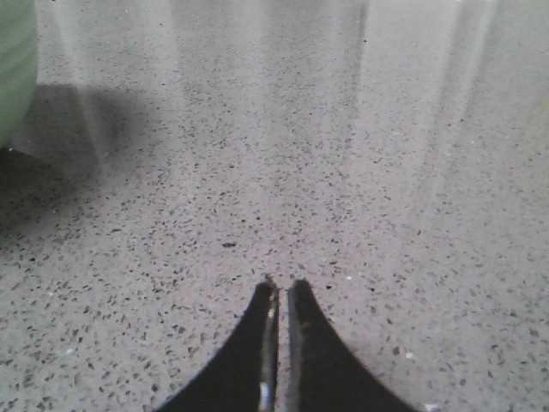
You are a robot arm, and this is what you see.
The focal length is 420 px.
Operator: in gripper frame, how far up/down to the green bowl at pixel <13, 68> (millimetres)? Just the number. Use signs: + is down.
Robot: -58
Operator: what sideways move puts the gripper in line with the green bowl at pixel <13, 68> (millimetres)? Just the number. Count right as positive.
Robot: -119
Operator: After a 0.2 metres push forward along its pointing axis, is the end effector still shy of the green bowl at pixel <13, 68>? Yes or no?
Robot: no
